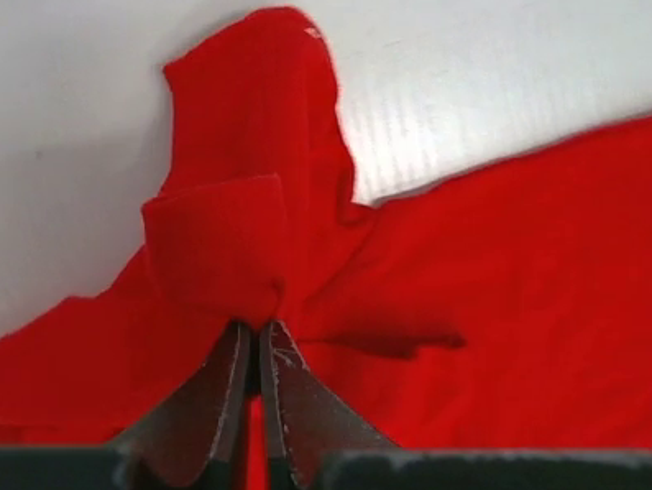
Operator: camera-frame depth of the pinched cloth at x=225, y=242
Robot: About 15.6 centimeters.
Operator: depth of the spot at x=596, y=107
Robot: About 26.6 centimeters.
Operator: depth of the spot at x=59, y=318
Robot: About 22.2 centimeters.
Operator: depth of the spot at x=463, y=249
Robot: About 25.4 centimeters.
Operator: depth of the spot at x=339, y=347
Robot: About 24.9 centimeters.
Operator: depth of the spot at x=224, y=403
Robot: About 9.3 centimeters.
